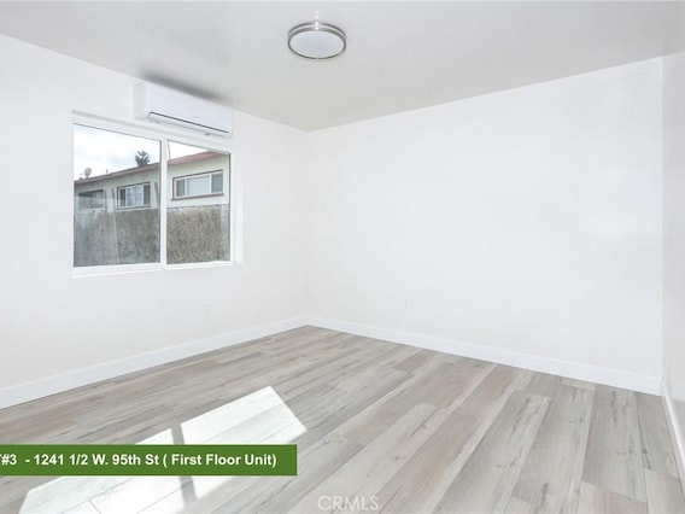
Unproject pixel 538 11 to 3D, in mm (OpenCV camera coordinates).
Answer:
(1143, -1433, 2209)

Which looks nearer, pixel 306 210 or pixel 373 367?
pixel 373 367

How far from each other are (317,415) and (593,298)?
7.82 feet

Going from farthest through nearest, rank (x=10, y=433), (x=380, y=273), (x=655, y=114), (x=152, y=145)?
(x=380, y=273)
(x=152, y=145)
(x=655, y=114)
(x=10, y=433)

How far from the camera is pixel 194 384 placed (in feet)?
9.60

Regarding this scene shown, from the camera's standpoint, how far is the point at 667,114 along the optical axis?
101 inches

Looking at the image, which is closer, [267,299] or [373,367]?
[373,367]

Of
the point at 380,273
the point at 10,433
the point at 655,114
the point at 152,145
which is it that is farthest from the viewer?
the point at 380,273

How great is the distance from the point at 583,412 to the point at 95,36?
163 inches

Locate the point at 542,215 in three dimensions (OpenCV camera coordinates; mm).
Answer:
(1724, -359, 3271)

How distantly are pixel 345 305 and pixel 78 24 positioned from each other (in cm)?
351

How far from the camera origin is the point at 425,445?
2.11 meters

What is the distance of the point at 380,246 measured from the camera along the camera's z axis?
4303 mm

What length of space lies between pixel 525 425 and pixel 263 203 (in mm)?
3302

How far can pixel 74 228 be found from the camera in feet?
9.54

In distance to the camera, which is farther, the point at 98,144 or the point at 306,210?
the point at 306,210

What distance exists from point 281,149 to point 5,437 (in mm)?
3548

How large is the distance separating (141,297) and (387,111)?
3.04m

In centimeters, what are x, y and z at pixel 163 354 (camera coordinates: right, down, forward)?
(-164, 89, 341)

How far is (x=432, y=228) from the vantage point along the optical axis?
391 centimetres

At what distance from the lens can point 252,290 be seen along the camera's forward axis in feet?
13.9

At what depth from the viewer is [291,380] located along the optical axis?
9.92 feet

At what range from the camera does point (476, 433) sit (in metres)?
2.25
